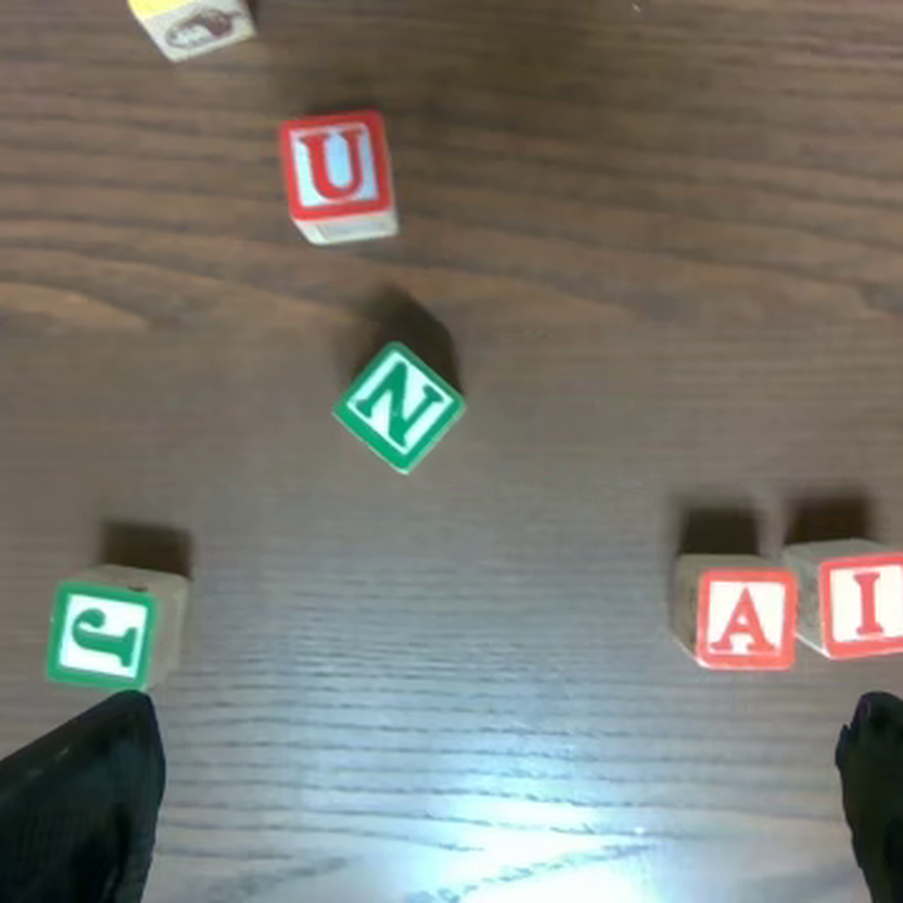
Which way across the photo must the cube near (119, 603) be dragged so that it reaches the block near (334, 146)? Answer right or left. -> right
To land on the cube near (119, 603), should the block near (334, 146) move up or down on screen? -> down
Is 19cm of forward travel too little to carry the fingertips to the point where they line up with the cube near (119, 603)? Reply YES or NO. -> NO
